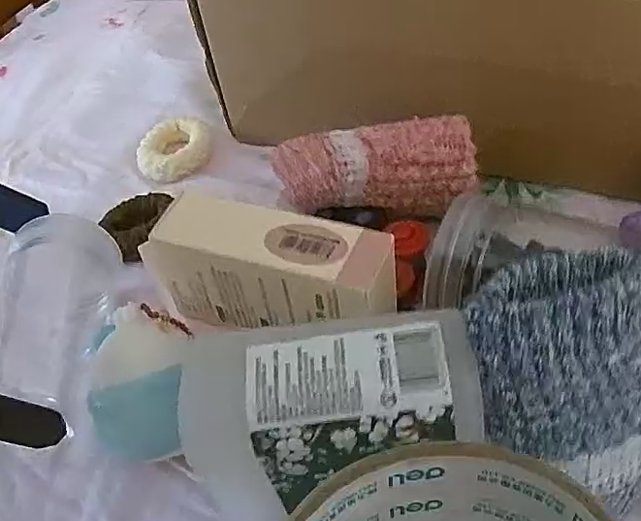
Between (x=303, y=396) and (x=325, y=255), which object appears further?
(x=325, y=255)

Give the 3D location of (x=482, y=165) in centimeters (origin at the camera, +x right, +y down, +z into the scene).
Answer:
(7.4, -4.5, 33.1)

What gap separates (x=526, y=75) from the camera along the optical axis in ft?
0.924

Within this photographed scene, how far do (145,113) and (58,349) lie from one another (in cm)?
21.0

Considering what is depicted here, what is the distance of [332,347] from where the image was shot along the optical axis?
0.200 meters

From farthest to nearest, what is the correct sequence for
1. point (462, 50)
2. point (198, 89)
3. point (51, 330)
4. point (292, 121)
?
point (198, 89) → point (292, 121) → point (462, 50) → point (51, 330)

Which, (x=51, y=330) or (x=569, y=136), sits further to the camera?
(x=569, y=136)

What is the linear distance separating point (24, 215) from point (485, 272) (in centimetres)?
19.3

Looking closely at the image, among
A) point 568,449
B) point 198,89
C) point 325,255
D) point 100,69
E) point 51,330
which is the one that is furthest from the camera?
point 100,69

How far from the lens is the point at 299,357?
0.652 ft

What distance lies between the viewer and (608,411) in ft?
0.603

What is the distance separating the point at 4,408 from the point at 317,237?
119mm

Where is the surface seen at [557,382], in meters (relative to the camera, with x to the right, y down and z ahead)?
(0.063, 0.032, 0.185)

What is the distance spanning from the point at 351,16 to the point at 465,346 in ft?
0.550

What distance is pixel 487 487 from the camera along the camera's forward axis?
0.140m

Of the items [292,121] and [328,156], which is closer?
[328,156]

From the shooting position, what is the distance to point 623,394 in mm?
184

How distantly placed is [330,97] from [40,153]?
0.199 meters

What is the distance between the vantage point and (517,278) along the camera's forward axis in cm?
20.1

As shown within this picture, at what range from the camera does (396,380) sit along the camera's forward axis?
0.189 meters

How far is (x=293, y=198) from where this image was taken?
11.06 inches

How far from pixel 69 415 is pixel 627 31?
255mm

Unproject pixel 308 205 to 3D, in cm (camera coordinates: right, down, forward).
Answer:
(-0.5, -2.2, 28.5)
